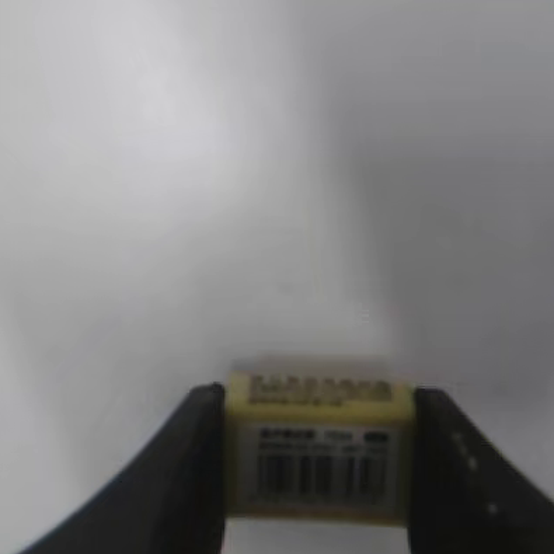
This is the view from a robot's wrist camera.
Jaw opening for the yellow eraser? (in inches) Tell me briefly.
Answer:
About 1.1 in, judging by the image.
